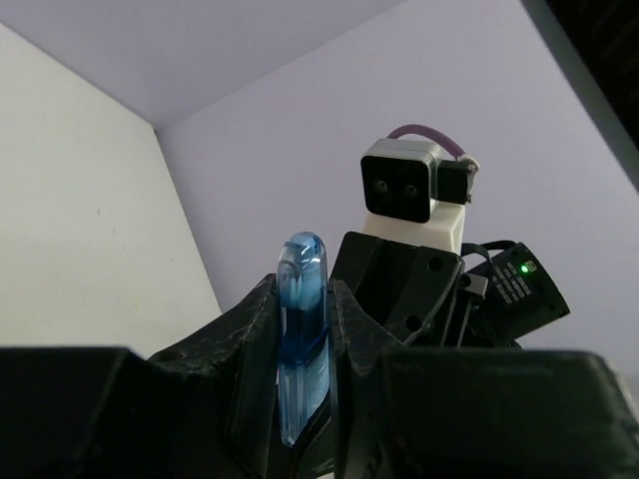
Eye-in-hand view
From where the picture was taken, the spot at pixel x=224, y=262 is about 0.890 m away.
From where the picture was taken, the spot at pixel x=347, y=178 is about 0.857 m away.
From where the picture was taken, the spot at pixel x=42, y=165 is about 0.512 m away.
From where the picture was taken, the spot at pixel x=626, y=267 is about 0.713 m away.
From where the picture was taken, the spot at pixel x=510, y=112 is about 0.795 m away.
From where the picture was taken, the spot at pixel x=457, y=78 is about 0.828 m away.
